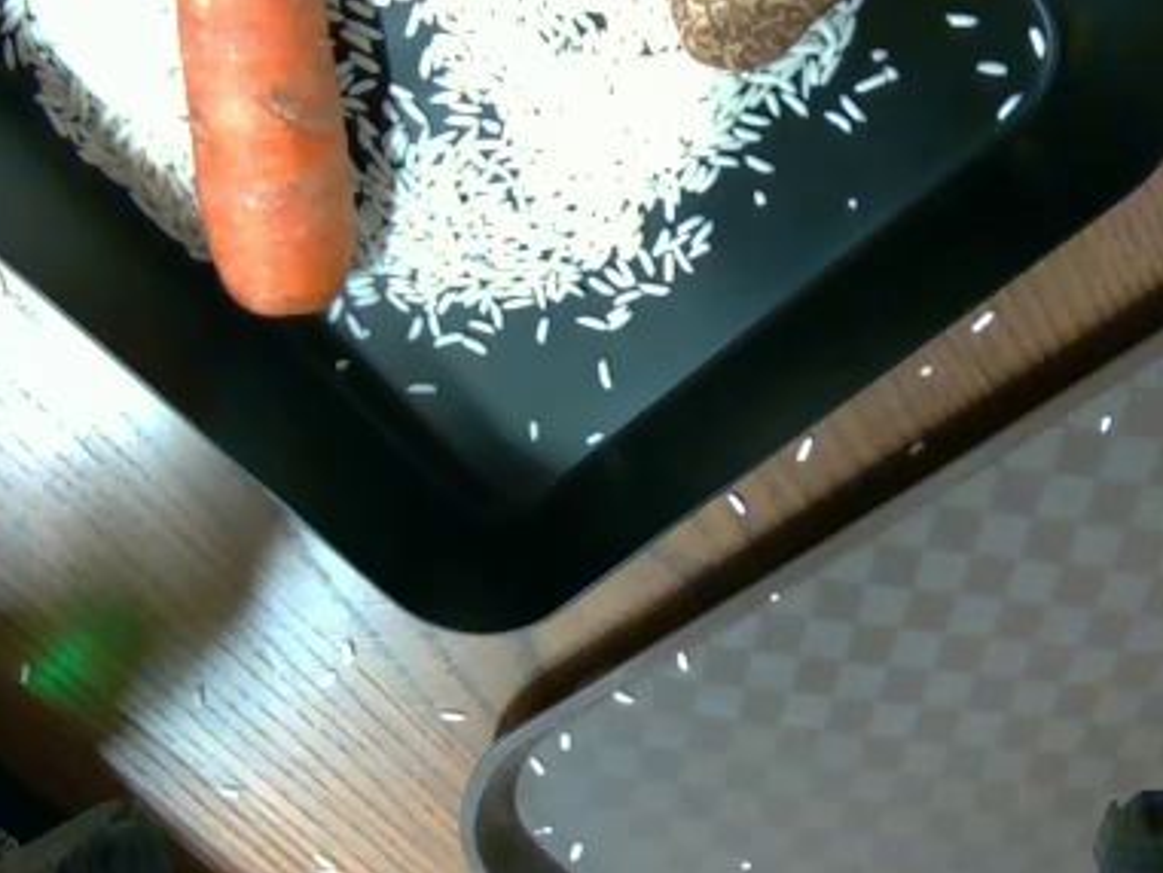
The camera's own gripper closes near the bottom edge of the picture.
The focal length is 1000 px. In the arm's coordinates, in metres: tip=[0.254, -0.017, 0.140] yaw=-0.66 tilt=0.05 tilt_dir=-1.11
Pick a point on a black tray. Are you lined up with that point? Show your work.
Black tray: pixel (483, 517)
Where the gripper would land: (605, 350)
Offset right in the picture ~ -0.030 m
Offset up in the picture ~ -0.041 m
Picture right, in the arm's axes = (cos(yaw), sin(yaw)) = (cos(-0.66), sin(-0.66)) = (0.790, -0.613)
Picture up, in the arm's axes = (-sin(yaw), cos(yaw)) = (0.613, 0.790)
Move = offset right * picture right + offset up * picture up = -0.030 * (0.790, -0.613) + (-0.041) * (0.613, 0.790) = (-0.049, -0.014) m
New position = tip + move = (0.254, -0.017) + (-0.049, -0.014) = (0.205, -0.031) m
Length of the move = sqrt((-0.049)**2 + (-0.014)**2) = 0.051 m
Lined up (within 0.02 m)? 0.051 >= 0.02, so no
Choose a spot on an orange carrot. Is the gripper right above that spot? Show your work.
Orange carrot: pixel (267, 105)
Where the gripper would land: (605, 350)
Offset right in the picture ~ -0.061 m
Offset up in the picture ~ 0.055 m
Picture right, in the arm's axes = (cos(yaw), sin(yaw)) = (cos(-0.66), sin(-0.66)) = (0.790, -0.613)
Picture up, in the arm's axes = (-sin(yaw), cos(yaw)) = (0.613, 0.790)
Move = offset right * picture right + offset up * picture up = -0.061 * (0.790, -0.613) + 0.055 * (0.613, 0.790) = (-0.014, 0.081) m
New position = tip + move = (0.254, -0.017) + (-0.014, 0.081) = (0.240, 0.064) m
Length of the move = sqrt((-0.014)**2 + 0.081**2) = 0.082 m
Lined up (within 0.02 m)? 0.082 >= 0.02, so no
